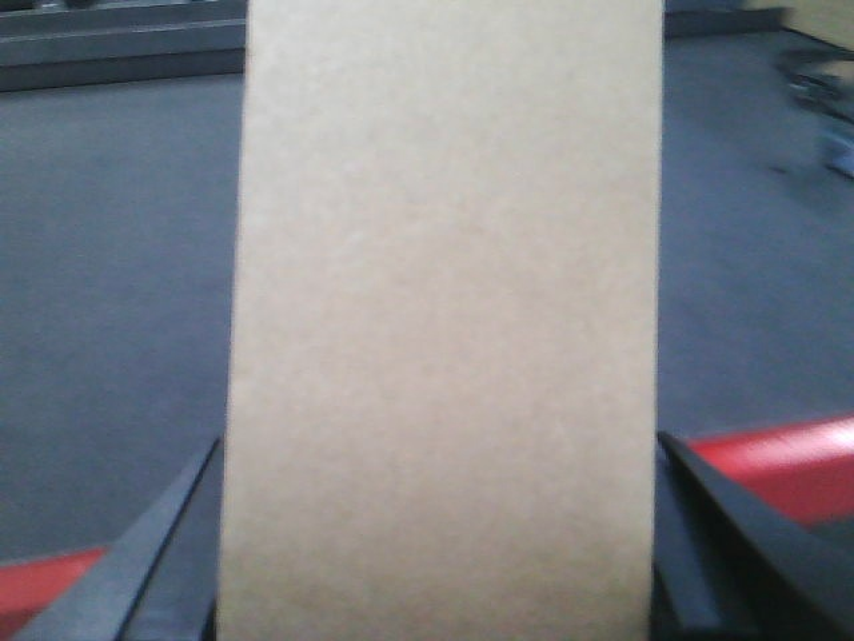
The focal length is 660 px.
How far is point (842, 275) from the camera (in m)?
0.652
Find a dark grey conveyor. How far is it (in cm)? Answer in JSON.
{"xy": [122, 267], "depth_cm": 68.9}
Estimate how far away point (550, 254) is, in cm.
8.3
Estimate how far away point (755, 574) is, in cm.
7.1
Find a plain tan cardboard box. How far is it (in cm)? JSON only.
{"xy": [441, 307], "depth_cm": 8.2}
